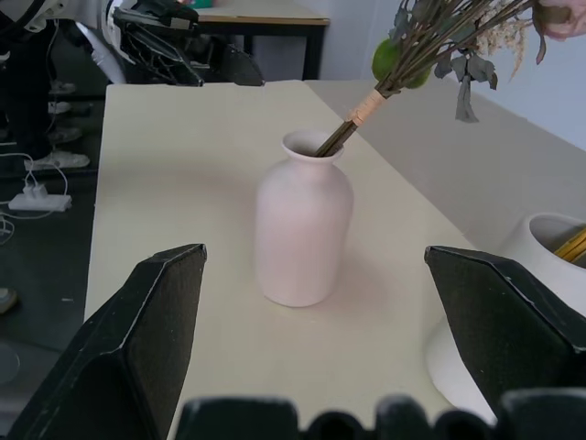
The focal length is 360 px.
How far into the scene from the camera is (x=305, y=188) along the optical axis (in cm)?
25.6

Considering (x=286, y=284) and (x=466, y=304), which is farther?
(x=286, y=284)

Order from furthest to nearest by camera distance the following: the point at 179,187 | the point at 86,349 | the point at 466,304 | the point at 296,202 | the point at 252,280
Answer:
the point at 179,187 → the point at 252,280 → the point at 296,202 → the point at 466,304 → the point at 86,349

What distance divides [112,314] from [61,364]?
0.010 metres

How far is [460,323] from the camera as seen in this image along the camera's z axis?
8.6 cm

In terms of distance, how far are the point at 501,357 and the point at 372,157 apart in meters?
0.525

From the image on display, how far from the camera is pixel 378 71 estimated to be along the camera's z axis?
8.97 inches

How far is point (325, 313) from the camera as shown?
0.325 metres

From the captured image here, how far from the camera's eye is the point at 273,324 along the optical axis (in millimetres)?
311

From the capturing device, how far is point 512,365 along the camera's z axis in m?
0.069

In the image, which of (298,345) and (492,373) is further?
(298,345)

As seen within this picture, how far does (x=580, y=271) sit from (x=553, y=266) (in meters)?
0.011

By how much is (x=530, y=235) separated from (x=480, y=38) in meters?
0.113

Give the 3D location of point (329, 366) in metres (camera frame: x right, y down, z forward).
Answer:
(0.032, 0.116, 0.285)

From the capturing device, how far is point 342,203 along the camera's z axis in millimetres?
273

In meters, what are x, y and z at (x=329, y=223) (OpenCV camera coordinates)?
(0.031, 0.003, 0.271)

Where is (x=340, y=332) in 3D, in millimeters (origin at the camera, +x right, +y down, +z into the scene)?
(45, 97, 311)

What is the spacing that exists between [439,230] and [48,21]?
0.460 meters

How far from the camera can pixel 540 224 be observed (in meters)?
0.220

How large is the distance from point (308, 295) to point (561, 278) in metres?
0.179

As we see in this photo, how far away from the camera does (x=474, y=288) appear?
8.0 cm

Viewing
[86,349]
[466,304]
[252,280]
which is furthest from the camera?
[252,280]

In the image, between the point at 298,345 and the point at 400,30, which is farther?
the point at 298,345
